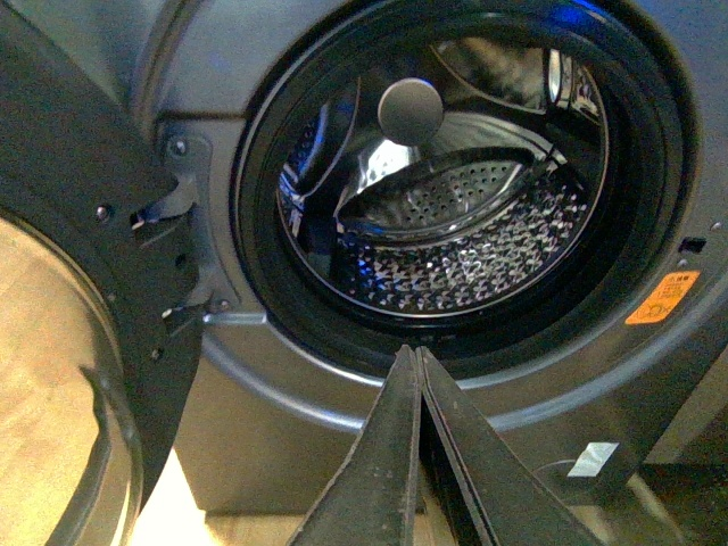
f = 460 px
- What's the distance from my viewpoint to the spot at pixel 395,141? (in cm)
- 75.4 centimetres
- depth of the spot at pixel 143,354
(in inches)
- 12.2 inches
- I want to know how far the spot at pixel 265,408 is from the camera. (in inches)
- 19.0 inches
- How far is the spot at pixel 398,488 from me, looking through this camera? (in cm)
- 6.1 centimetres
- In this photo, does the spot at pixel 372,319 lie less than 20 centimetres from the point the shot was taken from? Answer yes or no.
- no
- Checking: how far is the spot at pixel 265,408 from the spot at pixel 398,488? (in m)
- 0.449 metres
